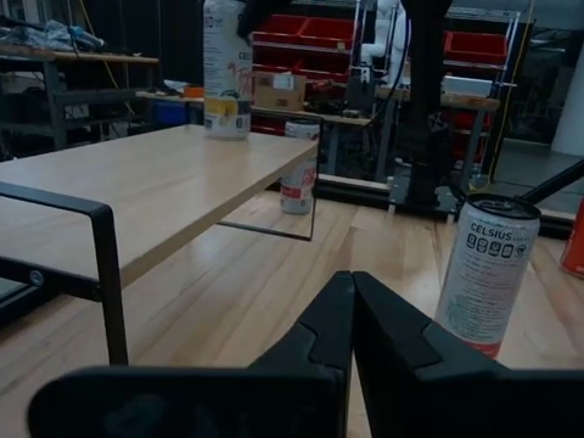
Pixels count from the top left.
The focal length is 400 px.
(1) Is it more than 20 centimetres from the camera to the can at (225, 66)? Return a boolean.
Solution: True
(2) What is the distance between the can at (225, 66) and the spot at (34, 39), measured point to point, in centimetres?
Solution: Close to 342.5 centimetres.
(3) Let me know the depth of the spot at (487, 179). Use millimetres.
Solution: 3175 millimetres, roughly.
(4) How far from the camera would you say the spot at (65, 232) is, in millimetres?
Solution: 221 millimetres, roughly.
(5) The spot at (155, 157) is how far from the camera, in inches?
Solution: Around 15.5 inches.
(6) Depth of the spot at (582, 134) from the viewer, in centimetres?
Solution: Close to 382.0 centimetres.
